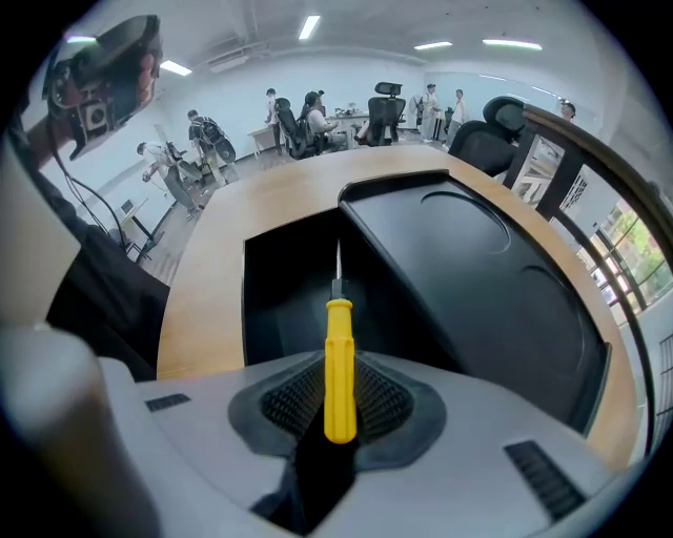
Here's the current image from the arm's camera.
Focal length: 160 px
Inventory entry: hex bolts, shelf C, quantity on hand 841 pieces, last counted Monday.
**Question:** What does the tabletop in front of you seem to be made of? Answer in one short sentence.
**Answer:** It seems to be made of wood or a wood-effect board.

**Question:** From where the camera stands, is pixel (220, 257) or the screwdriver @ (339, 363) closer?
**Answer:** The screwdriver @ (339, 363) is nearer.

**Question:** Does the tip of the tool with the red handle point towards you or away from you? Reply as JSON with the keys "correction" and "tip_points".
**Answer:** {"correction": "The tool's handle is yellow, not red.", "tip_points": "away from you"}

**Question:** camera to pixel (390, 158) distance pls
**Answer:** Approximately 39.5 cm.

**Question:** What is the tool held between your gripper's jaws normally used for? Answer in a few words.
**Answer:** Turning screws

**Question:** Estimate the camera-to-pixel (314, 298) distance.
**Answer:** About 16.3 cm.

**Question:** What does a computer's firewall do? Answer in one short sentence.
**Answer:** It monitors network traffic and blocks connections that its rules don't allow.

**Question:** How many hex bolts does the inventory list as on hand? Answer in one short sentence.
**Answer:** The inventory lists 841 hex bolts on hand.

